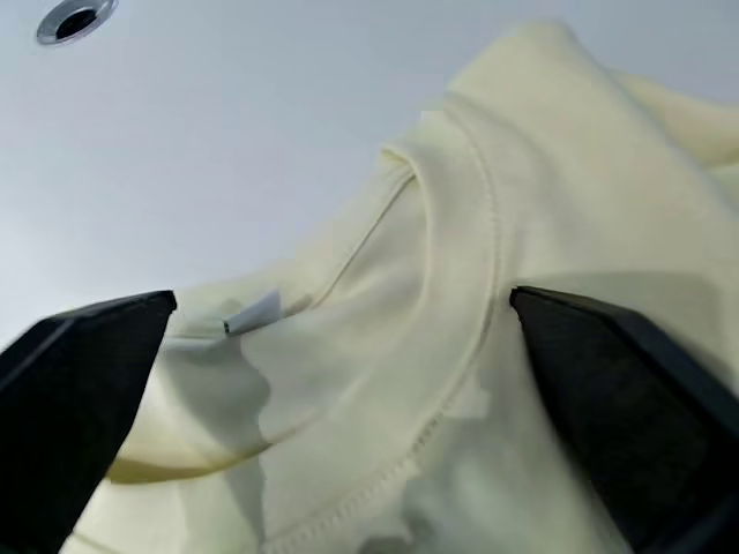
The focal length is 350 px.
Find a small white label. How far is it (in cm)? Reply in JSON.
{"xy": [266, 311], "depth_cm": 11.0}
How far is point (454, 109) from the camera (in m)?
0.127
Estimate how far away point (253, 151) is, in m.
0.159
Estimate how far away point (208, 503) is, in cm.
8.7
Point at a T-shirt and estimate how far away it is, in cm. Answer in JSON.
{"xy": [373, 421], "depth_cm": 8.8}
